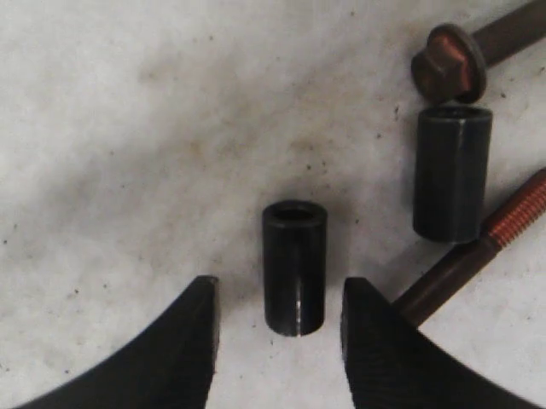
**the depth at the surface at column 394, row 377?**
Looks like 7.4 cm.

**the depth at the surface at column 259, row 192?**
Looks like 11.8 cm.

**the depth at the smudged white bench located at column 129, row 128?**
Looks like 10.8 cm.

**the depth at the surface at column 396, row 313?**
Looks like 9.3 cm.

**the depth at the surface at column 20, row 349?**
Looks like 12.5 cm.

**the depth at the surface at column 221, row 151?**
Looks like 11.3 cm.

